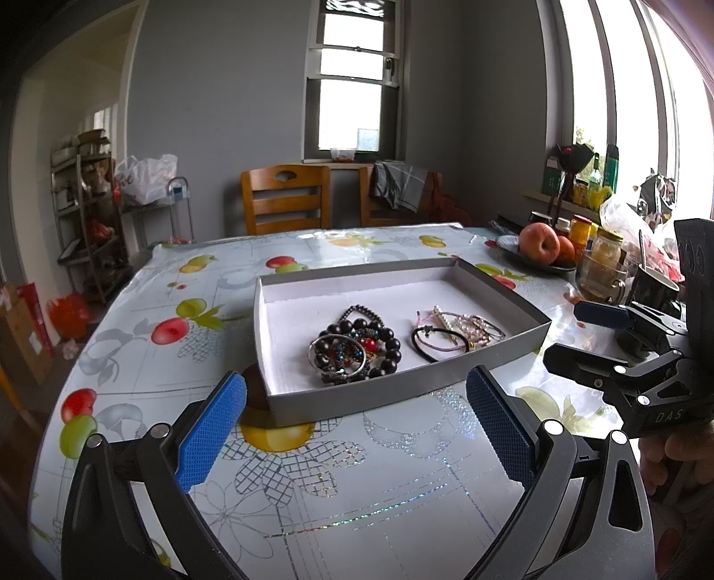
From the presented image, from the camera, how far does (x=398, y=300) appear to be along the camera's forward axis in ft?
1.147

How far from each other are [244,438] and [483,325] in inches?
10.66

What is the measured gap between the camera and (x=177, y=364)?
0.735 feet

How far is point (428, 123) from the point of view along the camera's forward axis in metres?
1.266

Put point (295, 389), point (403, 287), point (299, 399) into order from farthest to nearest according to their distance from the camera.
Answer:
point (403, 287), point (295, 389), point (299, 399)

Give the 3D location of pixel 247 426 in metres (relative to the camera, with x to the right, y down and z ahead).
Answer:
(-0.082, 0.098, 0.177)

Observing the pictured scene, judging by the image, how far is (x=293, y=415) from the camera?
17.5cm

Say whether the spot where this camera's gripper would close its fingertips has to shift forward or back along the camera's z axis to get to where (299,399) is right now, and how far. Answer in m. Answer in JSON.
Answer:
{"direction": "forward", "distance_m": 0.037}

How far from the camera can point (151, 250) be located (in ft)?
3.206

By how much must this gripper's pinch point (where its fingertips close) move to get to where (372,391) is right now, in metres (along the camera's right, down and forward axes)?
(0.011, 0.033, 0.056)

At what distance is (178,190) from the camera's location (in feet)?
3.047

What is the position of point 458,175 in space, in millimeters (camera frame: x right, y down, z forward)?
(593, -707, 1436)

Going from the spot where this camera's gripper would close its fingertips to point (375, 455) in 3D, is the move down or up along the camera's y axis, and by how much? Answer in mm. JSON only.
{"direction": "down", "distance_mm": 75}

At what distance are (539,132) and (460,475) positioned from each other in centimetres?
127.8

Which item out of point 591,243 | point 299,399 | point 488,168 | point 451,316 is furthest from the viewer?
point 488,168

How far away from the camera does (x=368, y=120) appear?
129.3 cm

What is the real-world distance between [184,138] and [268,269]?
1.095 metres

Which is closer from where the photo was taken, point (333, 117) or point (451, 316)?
point (451, 316)

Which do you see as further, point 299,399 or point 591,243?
point 591,243

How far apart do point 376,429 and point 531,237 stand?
0.484 metres

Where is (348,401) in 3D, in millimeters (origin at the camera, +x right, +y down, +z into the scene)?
(-6, 75, 185)

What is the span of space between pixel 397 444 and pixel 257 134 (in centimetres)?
135.0

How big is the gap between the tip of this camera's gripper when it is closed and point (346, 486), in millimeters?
87

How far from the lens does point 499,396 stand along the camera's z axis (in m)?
0.085

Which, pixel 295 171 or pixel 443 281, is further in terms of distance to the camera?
pixel 295 171

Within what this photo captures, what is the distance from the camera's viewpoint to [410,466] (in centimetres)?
15.6

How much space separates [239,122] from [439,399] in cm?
135.8
